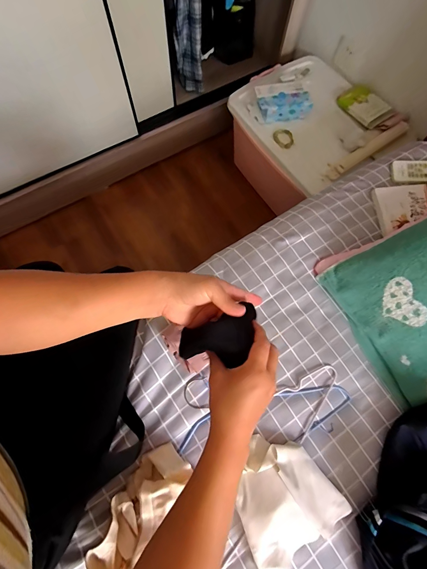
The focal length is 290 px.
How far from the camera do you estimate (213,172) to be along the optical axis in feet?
4.124

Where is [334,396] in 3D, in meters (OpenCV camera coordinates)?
(0.234, 0.215, 0.557)

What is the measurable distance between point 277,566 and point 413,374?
39.5cm

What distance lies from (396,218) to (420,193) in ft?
0.309

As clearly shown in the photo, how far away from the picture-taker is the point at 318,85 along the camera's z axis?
1.040m

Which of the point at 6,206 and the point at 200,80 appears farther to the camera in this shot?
the point at 200,80

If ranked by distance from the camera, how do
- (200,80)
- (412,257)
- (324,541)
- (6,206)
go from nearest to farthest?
(324,541) < (412,257) < (6,206) < (200,80)

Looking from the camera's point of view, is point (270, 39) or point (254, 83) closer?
point (254, 83)

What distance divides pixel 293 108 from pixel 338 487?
104.0 cm

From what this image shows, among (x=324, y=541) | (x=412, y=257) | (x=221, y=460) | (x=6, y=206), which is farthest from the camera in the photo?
(x=6, y=206)

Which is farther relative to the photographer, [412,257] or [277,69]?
[277,69]

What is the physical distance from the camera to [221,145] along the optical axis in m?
1.293

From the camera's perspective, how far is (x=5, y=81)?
0.814 m

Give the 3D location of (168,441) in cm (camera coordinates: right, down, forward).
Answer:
(-8.1, 28.0, 51.4)

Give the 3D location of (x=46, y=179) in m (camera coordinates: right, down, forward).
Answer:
(-0.609, -0.383, 1.054)

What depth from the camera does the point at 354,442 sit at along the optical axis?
52.9 cm

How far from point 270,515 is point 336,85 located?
127.1 centimetres

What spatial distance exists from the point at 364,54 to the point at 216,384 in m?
1.237

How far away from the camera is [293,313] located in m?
0.601

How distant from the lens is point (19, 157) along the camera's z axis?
3.156 ft

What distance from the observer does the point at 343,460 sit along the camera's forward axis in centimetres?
51.5

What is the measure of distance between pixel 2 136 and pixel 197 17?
75.5cm

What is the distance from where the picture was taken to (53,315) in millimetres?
314
